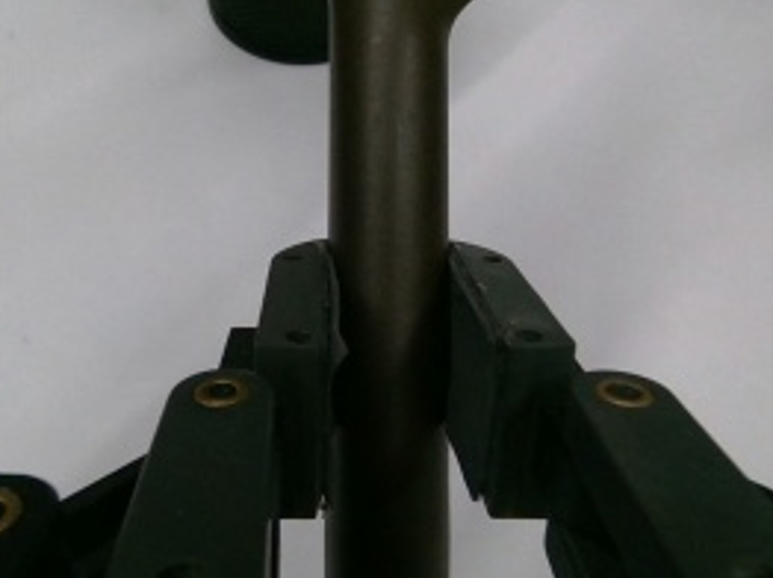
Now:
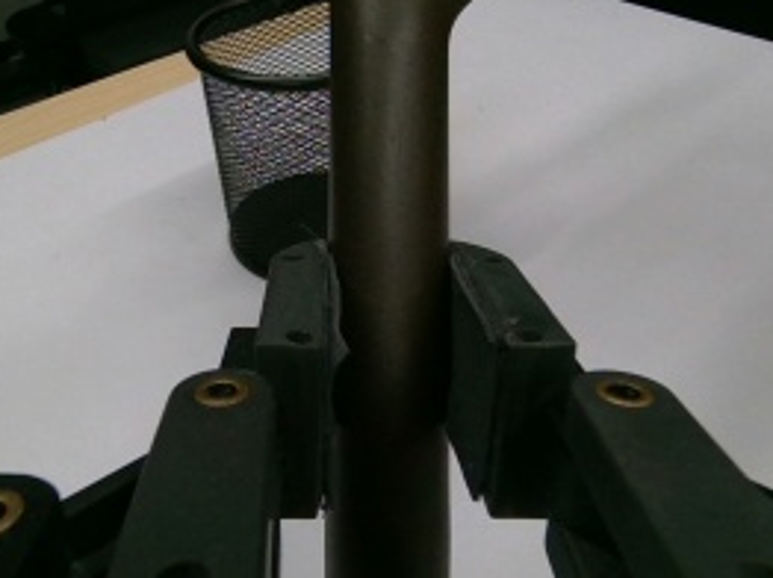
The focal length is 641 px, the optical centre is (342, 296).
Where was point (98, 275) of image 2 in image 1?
[67, 58]
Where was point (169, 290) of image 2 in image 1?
[152, 73]
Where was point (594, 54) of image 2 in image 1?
out of view
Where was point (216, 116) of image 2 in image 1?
out of view
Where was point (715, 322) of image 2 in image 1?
[736, 92]
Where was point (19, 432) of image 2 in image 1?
[24, 242]
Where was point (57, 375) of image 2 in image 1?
[49, 179]
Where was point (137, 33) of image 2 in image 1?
out of view
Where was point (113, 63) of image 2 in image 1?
out of view
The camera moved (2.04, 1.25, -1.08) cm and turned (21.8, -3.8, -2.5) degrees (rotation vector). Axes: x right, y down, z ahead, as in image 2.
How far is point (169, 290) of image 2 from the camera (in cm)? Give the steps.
Same point in image 1: (152, 73)
Lens distortion: small
Without the rotation = (152, 73) rotated by (-21.8, 3.8, 2.5) degrees = (211, 320)
Parallax in x = 211 - 169 = 42 px
Pixels from centre = 211 - 342 = -131 px
Depth = (focal length * move right - pixels from centre * move ahead) / parallax = (641 * 2.04 - (-131) * (-1.08)) / 42 = (1307.64 - 141.48) / 42 = 1166.16 / 42 = 27.8 cm
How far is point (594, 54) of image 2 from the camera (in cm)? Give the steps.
Same point in image 1: out of view, so can't triangulate
Depth by eye ≈ 44.3 cm
